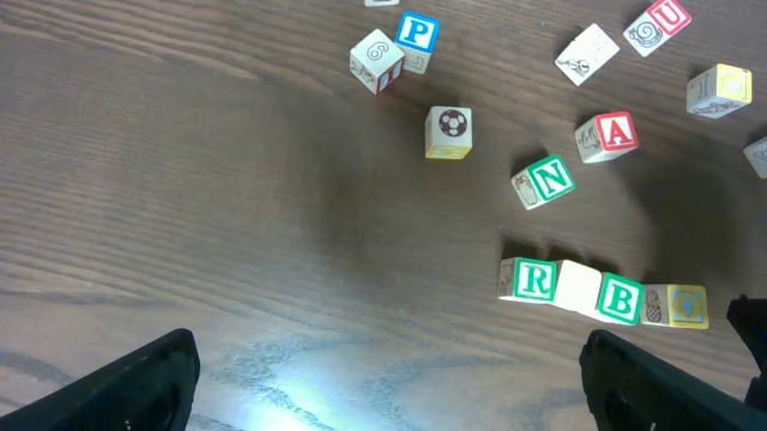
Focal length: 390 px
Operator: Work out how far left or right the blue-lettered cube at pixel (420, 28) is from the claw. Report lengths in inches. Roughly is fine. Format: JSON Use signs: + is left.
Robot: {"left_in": -1}
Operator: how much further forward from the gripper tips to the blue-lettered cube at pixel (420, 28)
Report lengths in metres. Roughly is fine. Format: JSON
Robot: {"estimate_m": 0.26}
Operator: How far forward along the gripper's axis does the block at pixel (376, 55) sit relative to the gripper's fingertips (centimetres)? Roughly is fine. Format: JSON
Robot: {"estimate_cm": 24}
